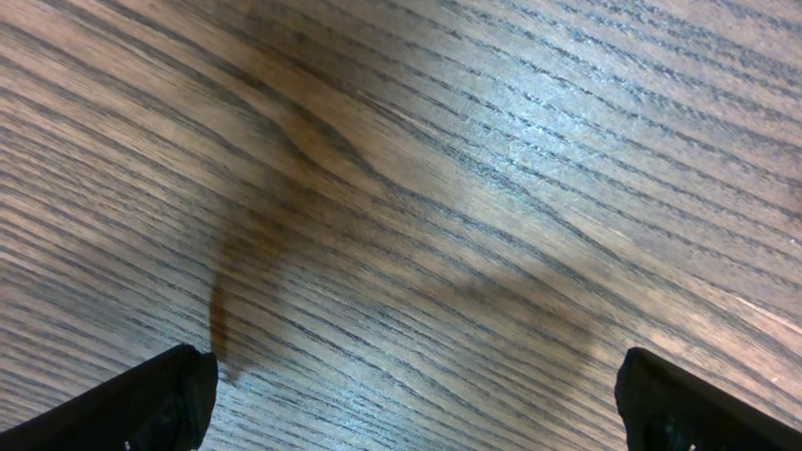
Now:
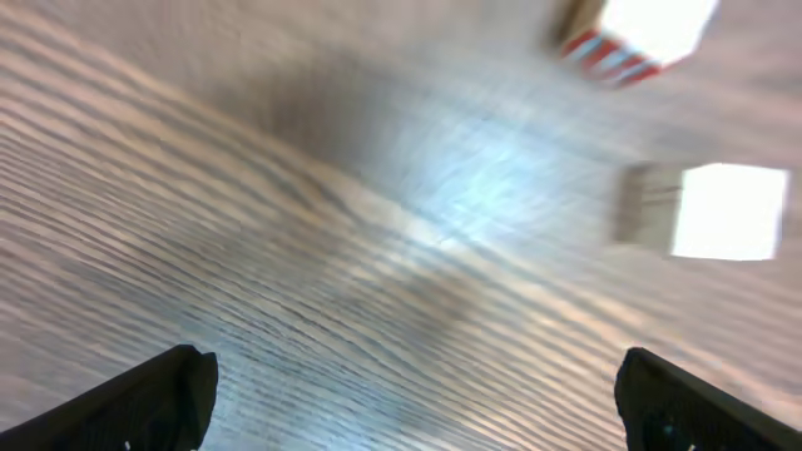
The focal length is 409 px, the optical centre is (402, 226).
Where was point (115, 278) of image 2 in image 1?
[23, 269]
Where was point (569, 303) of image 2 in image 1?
[708, 317]
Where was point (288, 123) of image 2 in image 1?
[270, 20]
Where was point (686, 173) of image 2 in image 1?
out of view
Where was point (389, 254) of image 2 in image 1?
[434, 240]
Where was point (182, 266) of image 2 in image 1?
[119, 252]
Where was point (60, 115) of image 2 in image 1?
out of view
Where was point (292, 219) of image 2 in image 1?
[281, 183]
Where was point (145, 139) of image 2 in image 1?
[37, 49]
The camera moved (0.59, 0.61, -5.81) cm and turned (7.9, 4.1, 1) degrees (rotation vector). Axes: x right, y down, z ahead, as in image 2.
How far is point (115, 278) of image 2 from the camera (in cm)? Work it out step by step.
In image 1: (23, 269)
Lens distortion: small
Corrected for the turn = (23, 269) rotated by (-7.9, -4.1, -1) degrees = (-46, 340)
Disparity in x = -46 − 115 = -161 px
Pixels from centre = -46 − 402 = -448 px
Depth = (focal length × move right − pixels from centre × move ahead) ÷ disparity = (409 × 0.59 − (-448) × (-5.81)) ÷ (-161) = (241.31 − 2602.88) ÷ (-161) = -2361.57 ÷ (-161) = 14.7 cm
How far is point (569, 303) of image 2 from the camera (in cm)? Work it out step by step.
In image 1: (708, 317)
Lens distortion: small
Corrected for the turn = (708, 317) rotated by (-7.9, -4.1, -1) degrees = (677, 367)
Disparity in x = 677 − 569 = 108 px
Pixels from centre = 677 − 402 = 275 px
Depth = (focal length × move right − pixels from centre × move ahead) ÷ disparity = (409 × 0.59 − 275 × (-5.81)) ÷ 108 = (241.31 − (-1597.75)) ÷ 108 = 1839.06 ÷ 108 = 17.0 cm
